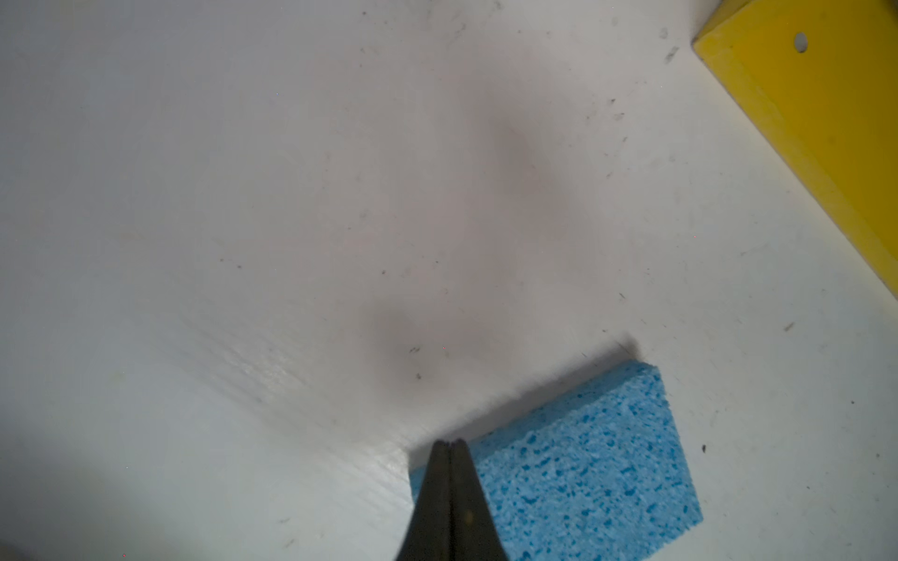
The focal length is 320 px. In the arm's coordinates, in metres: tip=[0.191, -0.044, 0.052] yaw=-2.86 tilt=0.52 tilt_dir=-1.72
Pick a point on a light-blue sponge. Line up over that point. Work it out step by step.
Light-blue sponge: pixel (584, 470)
Where the gripper would land: (423, 394)
Error right in the image ≈ 0.070 m
Error up in the image ≈ -0.031 m
Image right, in the arm's axes = (cos(yaw), sin(yaw)) = (cos(-2.86), sin(-2.86)) = (-0.961, -0.278)
Image up, in the arm's axes = (-sin(yaw), cos(yaw)) = (0.278, -0.961)
Move = error right * image right + error up * image up = 0.070 * (-0.961, -0.278) + (-0.031) * (0.278, -0.961) = (-0.076, 0.010) m
New position = tip + move = (0.191, -0.044) + (-0.076, 0.010) = (0.115, -0.034) m
Length of the move = sqrt((-0.076)^2 + 0.010^2) = 0.077 m
Lined up before the move (within 0.02 m)? 0.077 >= 0.02, so no
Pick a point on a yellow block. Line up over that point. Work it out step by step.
Yellow block: pixel (818, 98)
Where the gripper would land: (423, 394)
Error right in the image ≈ 0.214 m
Error up in the image ≈ 0.139 m
Image right, in the arm's axes = (cos(yaw), sin(yaw)) = (cos(-2.86), sin(-2.86)) = (-0.961, -0.278)
Image up, in the arm's axes = (-sin(yaw), cos(yaw)) = (0.278, -0.961)
Move = error right * image right + error up * image up = 0.214 * (-0.961, -0.278) + 0.139 * (0.278, -0.961) = (-0.167, -0.193) m
New position = tip + move = (0.191, -0.044) + (-0.167, -0.193) = (0.024, -0.237) m
Length of the move = sqrt((-0.167)^2 + (-0.193)^2) = 0.255 m
Lined up before the move (within 0.02 m)? 0.255 >= 0.02, so no
